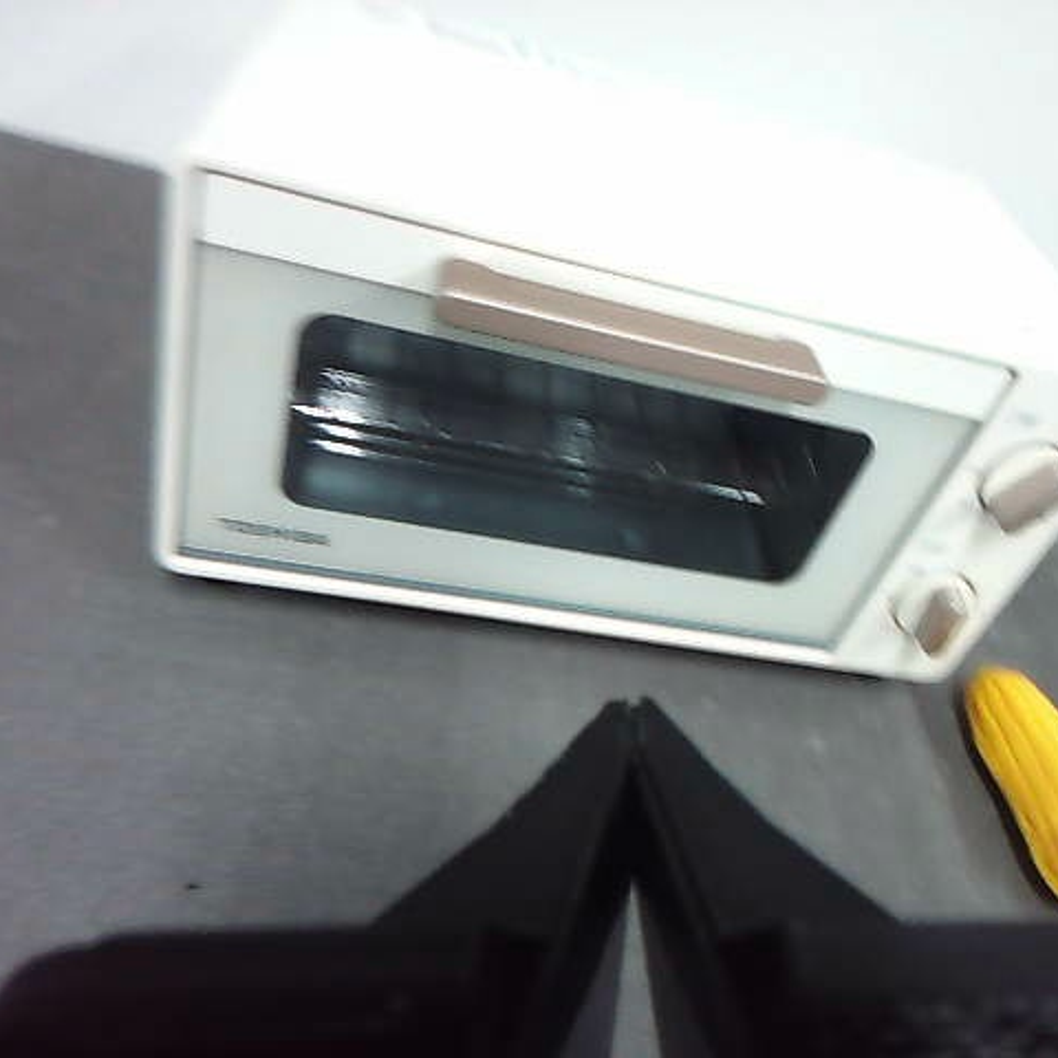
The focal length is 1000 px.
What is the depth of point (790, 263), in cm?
36.8
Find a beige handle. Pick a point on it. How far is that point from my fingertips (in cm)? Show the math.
Where the fingertips would meet: at (637, 771), depth ≈ 12.3 cm
Beige handle: at (477, 298), depth ≈ 31.1 cm
Forward = object depth − fingertip depth = 31.1 − 12.3 = 18.8 cm
Right of the fingertips ≈ -4.9 cm
Down from the fingertips ≈ -10.2 cm
Total distance = √(forward² + right² + down²) = √(18.8² + (-4.9)² + (-10.2)²) = 21.9 cm
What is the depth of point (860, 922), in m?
0.08
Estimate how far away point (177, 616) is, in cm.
41.7
